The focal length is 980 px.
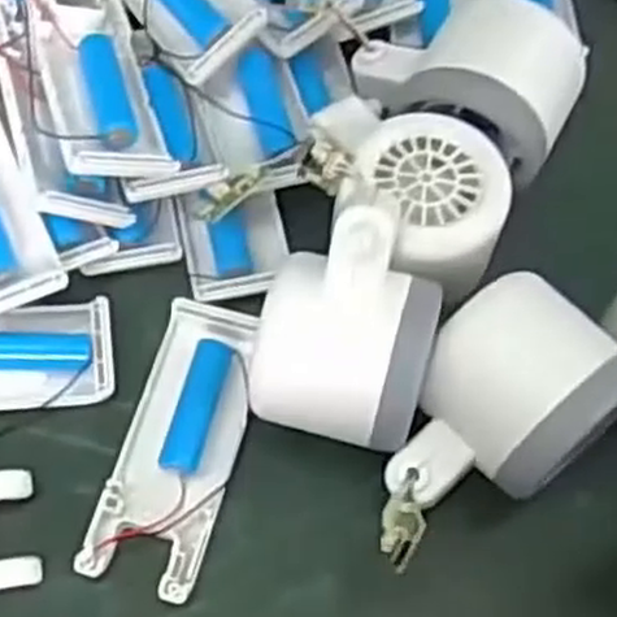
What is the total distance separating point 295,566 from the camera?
0.331 metres

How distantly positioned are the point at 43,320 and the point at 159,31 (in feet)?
0.411

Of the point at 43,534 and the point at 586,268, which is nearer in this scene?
the point at 43,534

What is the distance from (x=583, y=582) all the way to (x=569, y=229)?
149 millimetres

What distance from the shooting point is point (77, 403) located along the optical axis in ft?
1.145

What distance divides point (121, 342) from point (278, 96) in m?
0.115

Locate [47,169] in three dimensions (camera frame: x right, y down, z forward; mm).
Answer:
(-97, -51, 360)

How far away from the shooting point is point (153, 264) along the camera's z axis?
0.374 m

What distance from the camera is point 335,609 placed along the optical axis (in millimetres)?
326

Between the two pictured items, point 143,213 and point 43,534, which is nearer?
point 43,534

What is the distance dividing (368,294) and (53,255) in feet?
0.381

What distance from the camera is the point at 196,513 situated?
0.330 meters

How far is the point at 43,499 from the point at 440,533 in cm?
13.8

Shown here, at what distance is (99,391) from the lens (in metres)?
0.348

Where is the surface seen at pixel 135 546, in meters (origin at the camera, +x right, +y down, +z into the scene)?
(-0.060, 0.082, 0.330)

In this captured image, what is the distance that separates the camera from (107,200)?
36.2cm

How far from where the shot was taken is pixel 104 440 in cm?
34.4

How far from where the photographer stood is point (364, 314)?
12.25 inches

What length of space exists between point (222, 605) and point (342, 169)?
0.505 ft

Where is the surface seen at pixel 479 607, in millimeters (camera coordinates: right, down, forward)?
(56, 99, 326)
